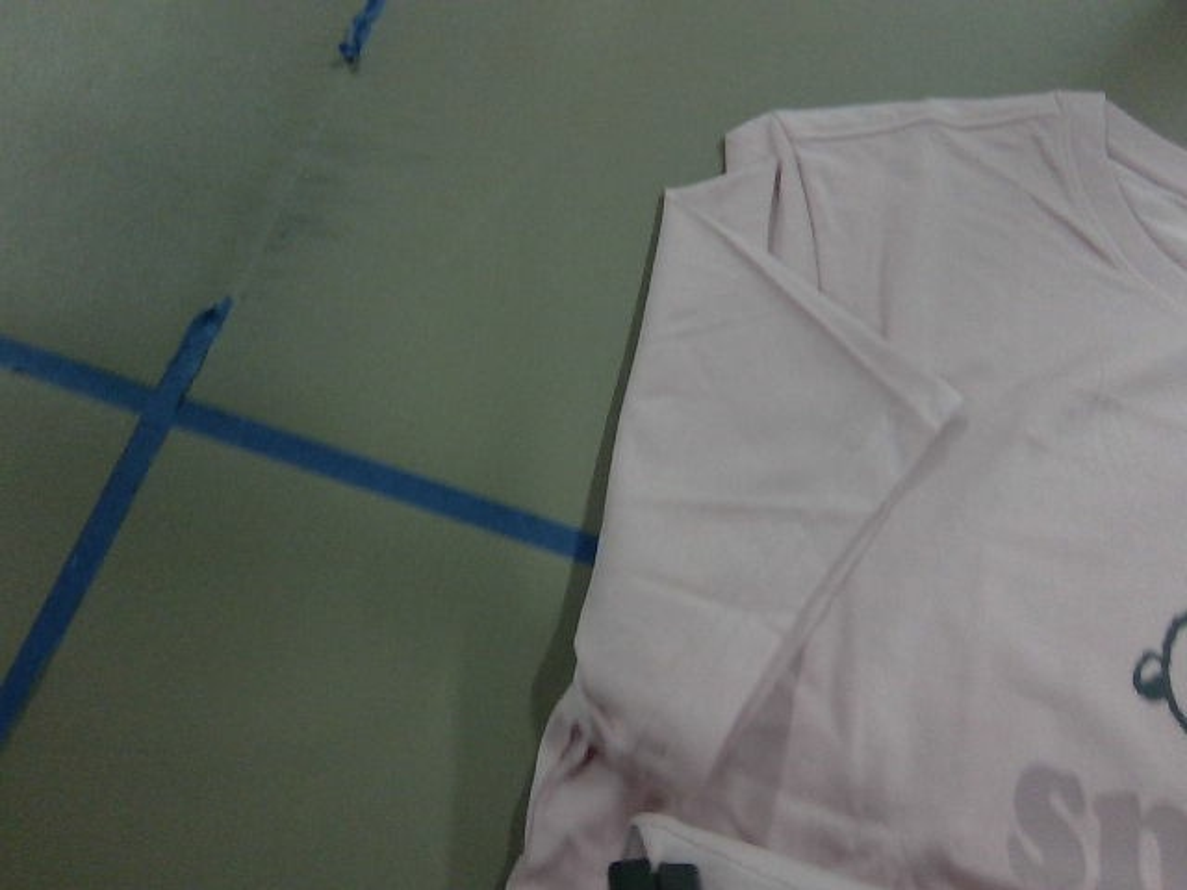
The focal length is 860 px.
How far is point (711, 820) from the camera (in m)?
0.26
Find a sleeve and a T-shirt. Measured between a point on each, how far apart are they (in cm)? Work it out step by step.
Sleeve: at (776, 425), depth ≈ 30.5 cm
T-shirt: at (883, 648), depth ≈ 28.2 cm
Gap across the image ≈ 7.9 cm
Depth gap = 30.5 - 28.2 = 2.3 cm
Distance = sqrt(gap across the image^2 + depth gap^2) = sqrt(7.9^2 + 2.3^2) = 8.2 cm
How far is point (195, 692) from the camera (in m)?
0.25
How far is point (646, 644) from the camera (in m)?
0.27
